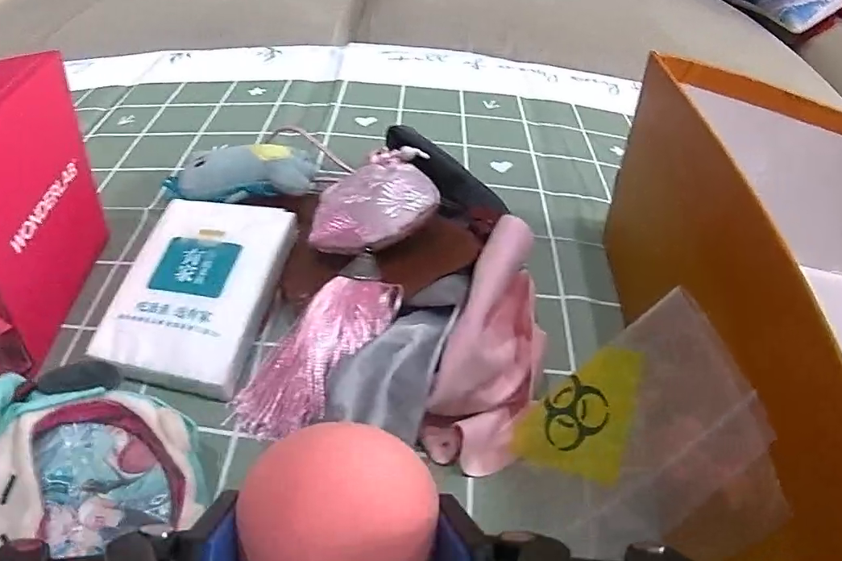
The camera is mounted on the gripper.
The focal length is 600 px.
[request] With the origin at the yellow biohazard label at pixel (x=579, y=414) and x increasing to the right in the image, is the pink tassel at pixel (x=317, y=346)'s x coordinate negative or positive?
[reply] negative
[request] Starting a slow downward pan at the top of the picture, which would a viewer see before the other: the white tissue pack at pixel (x=197, y=297) or the yellow biohazard label at pixel (x=579, y=414)?
[reply] the white tissue pack
[request] If this picture were rotated 90 degrees clockwise, which of the white tissue pack at pixel (x=197, y=297) or the pink satin pouch at pixel (x=374, y=209) would be further left?
[reply] the white tissue pack
[request] Suppose the pink satin pouch at pixel (x=374, y=209) is moved to where the teal plush pouch at pixel (x=60, y=475) now sits. Which way does it go in the image, right or left?
[reply] left
[request] If the photo were rotated 90 degrees clockwise, which would be further left: the pink ball at pixel (x=339, y=521) or the yellow biohazard label at pixel (x=579, y=414)?
[reply] the pink ball
[request] Which edge of the photo, right or left, is the white tissue pack at pixel (x=197, y=297) nearer to?
[reply] left
